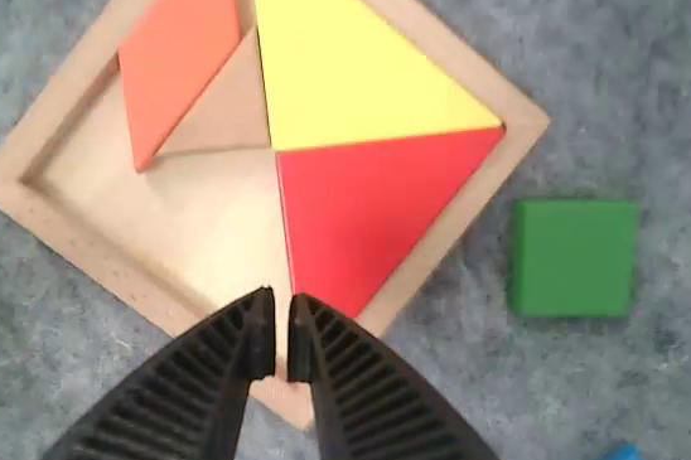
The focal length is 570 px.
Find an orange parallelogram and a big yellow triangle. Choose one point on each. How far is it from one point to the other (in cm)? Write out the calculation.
Orange parallelogram: at (179, 40), depth ≈ 16.3 cm
Big yellow triangle: at (343, 66), depth ≈ 16.5 cm
Difference in the image plane ≈ 4.7 cm
Depth difference = 16.5 - 16.3 = 0.2 cm
Distance = √(difference in the image plane² + depth difference²) = √(4.7² + 0.2²) = 4.7 cm
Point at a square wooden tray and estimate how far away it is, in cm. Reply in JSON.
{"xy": [91, 248], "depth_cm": 16.9}
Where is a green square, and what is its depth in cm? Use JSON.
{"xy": [573, 257], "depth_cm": 17.5}
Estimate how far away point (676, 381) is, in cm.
18.9
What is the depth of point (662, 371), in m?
0.188
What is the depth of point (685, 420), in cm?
19.0
